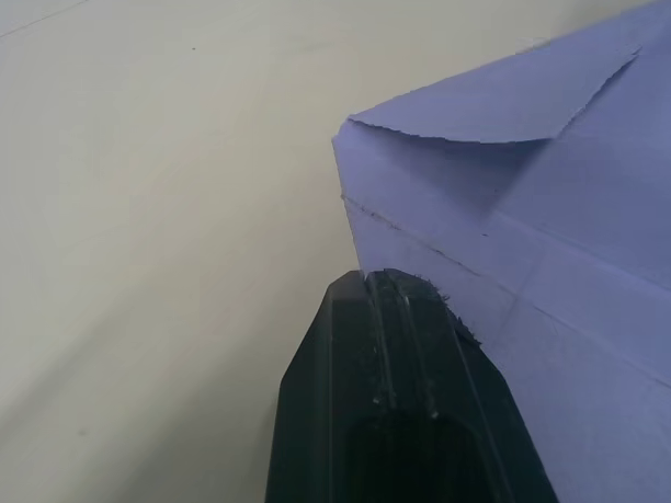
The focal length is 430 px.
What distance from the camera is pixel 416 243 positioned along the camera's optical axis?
105 mm

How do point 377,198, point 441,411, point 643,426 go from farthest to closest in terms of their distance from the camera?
point 377,198 > point 643,426 > point 441,411

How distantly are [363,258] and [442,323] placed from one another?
0.038 meters

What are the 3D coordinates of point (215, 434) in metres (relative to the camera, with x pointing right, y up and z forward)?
(-0.024, -0.036, 0.086)

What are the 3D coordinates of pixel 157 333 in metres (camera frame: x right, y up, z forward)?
(-0.040, -0.019, 0.098)

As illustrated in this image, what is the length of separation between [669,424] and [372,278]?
61mm

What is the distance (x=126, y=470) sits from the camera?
0.272ft

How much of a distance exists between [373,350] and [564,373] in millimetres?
48

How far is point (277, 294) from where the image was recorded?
0.102 m

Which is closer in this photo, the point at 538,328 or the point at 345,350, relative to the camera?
the point at 345,350

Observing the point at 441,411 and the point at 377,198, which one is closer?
the point at 441,411

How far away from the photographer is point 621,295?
9.4 cm

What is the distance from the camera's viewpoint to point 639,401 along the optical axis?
8.1 centimetres

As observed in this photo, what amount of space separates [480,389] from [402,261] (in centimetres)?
4.4

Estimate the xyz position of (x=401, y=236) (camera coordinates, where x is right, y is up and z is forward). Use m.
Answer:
(0.016, 0.004, 0.106)

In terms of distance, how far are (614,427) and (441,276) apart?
0.144ft

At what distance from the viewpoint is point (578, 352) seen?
0.088 meters

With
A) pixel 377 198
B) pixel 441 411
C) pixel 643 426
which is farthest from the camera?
pixel 377 198

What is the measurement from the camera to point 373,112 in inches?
5.11

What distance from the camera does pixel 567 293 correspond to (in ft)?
0.315

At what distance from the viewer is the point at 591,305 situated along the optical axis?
0.307ft

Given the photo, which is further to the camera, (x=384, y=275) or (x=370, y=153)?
(x=370, y=153)

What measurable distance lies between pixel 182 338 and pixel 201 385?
0.012 meters
